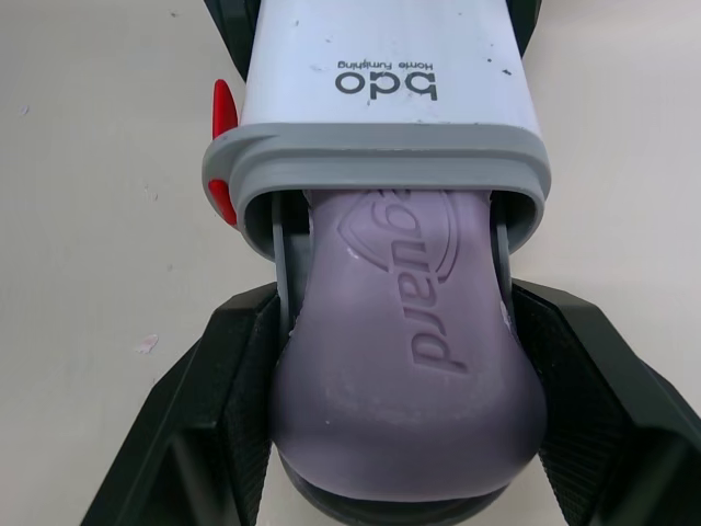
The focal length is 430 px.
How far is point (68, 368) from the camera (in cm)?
11.6
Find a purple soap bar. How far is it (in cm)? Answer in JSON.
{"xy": [408, 400], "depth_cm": 6.8}
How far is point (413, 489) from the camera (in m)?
0.068
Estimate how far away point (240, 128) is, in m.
0.082
